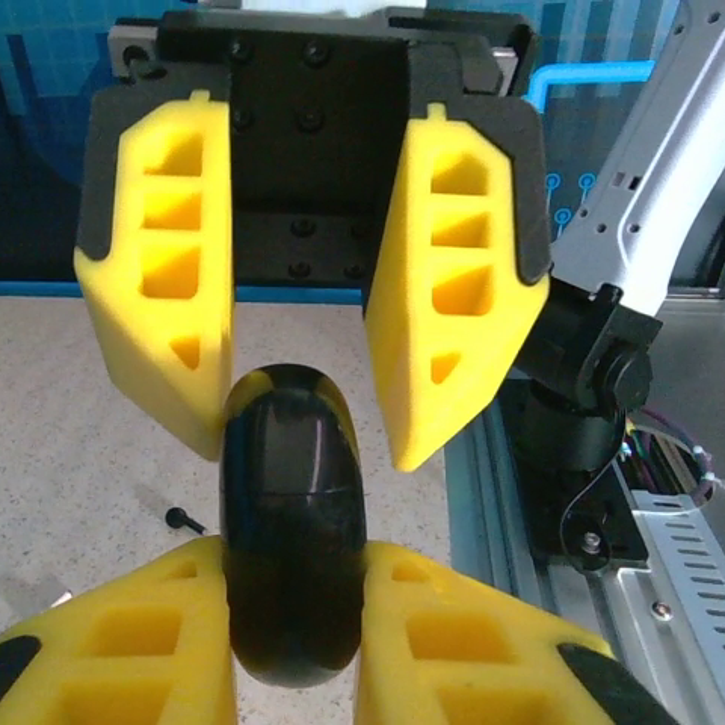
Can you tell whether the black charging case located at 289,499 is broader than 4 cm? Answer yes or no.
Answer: No.
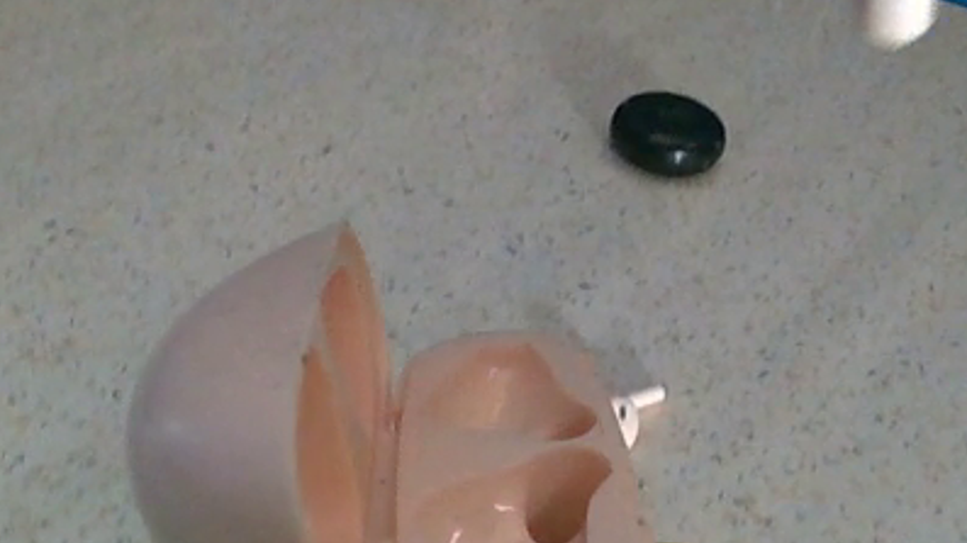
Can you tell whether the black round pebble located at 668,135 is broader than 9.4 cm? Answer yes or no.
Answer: No.
